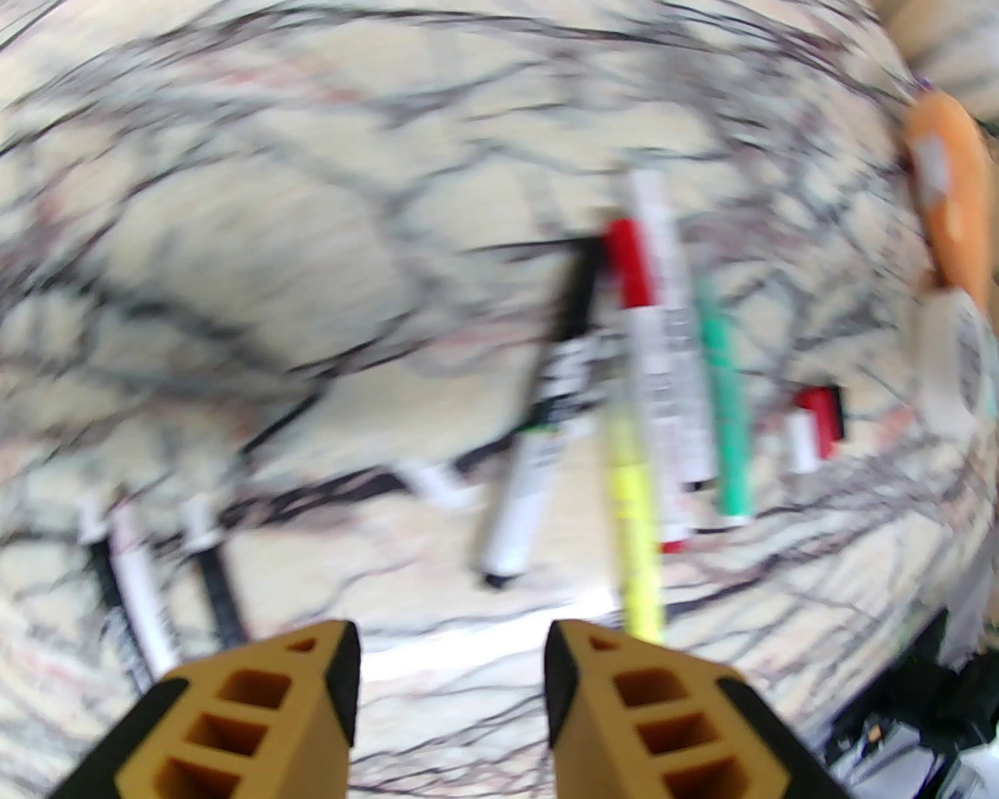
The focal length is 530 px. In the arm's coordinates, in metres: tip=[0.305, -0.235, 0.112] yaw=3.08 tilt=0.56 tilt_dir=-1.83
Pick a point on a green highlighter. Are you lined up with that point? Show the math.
Green highlighter: at (737, 506)
Spot straight below the gripper: (394, 524)
Error right in the image ≈ 0.153 m
Error up in the image ≈ -0.003 m
Image right, in the arm's axes = (cos(yaw), sin(yaw)) = (cos(3.08), sin(3.08)) = (-0.998, 0.062)
Image up, in the arm's axes = (-sin(yaw), cos(yaw)) = (-0.062, -0.998)
Move = error right × image right + error up × image up = 0.153 × (-0.998, 0.062) + (-0.003) × (-0.062, -0.998) = (-0.153, 0.012) m
New position = tip + move = (0.305, -0.235) + (-0.153, 0.012) = (0.152, -0.223) m
Length of the move = √((-0.153)² + 0.012²) = 0.153 m
Lined up (within 0.02 m)? 0.153 ≥ 0.02, so no
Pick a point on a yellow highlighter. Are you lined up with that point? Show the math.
Yellow highlighter: at (629, 470)
Spot straight below the gripper: (394, 524)
Error right in the image ≈ 0.093 m
Error up in the image ≈ 0.019 m
Image right, in the arm's axes = (cos(yaw), sin(yaw)) = (cos(3.08), sin(3.08)) = (-0.998, 0.062)
Image up, in the arm's axes = (-sin(yaw), cos(yaw)) = (-0.062, -0.998)
Move = error right × image right + error up × image up = 0.093 × (-0.998, 0.062) + 0.019 × (-0.062, -0.998) = (-0.094, -0.013) m
New position = tip + move = (0.305, -0.235) + (-0.094, -0.013) = (0.211, -0.248) m
Length of the move = √((-0.094)² + (-0.013)²) = 0.095 m
Lined up (within 0.02 m)? 0.095 ≥ 0.02, so no
